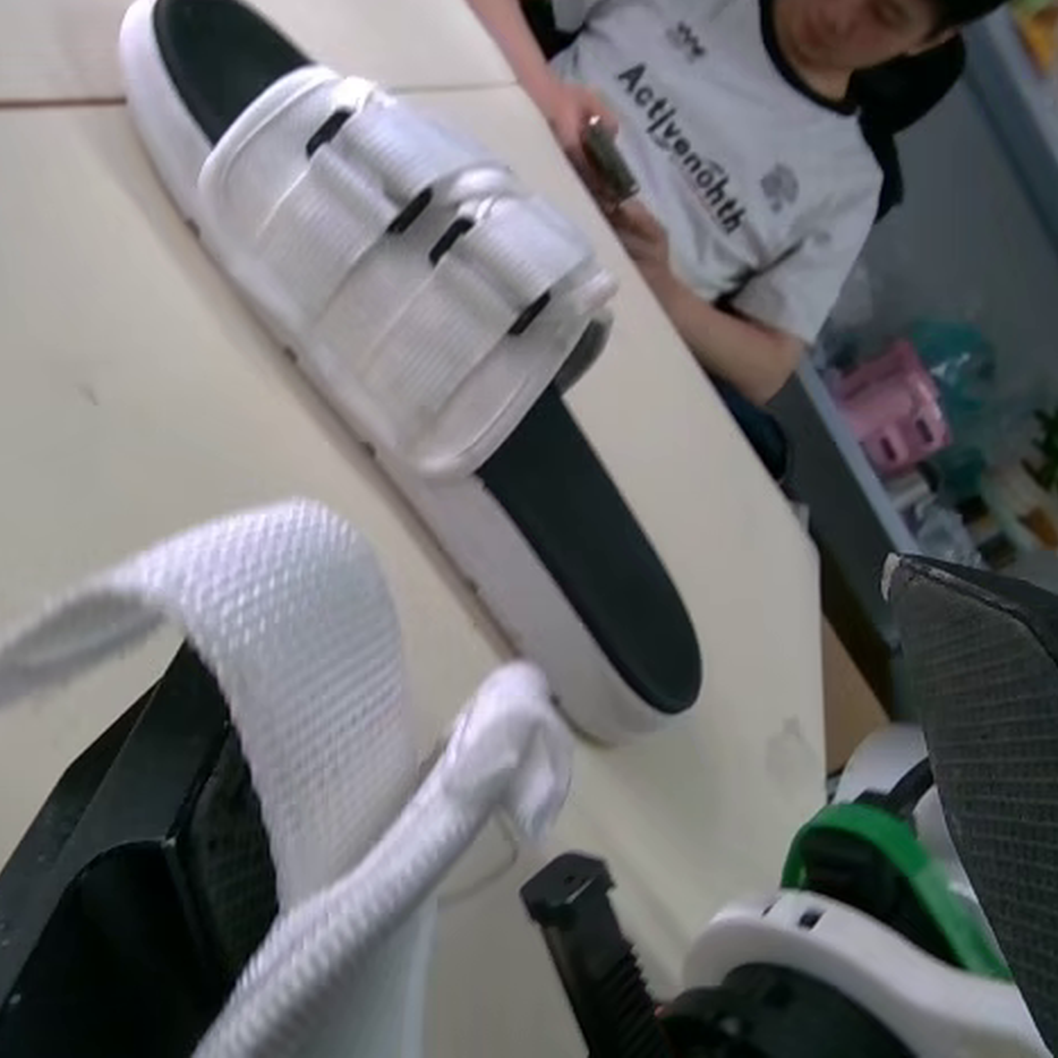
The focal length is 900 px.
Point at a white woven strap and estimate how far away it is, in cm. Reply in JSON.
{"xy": [433, 293], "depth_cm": 23.5}
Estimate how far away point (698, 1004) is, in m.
0.153
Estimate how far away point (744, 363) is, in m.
1.086
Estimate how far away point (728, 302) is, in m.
1.119
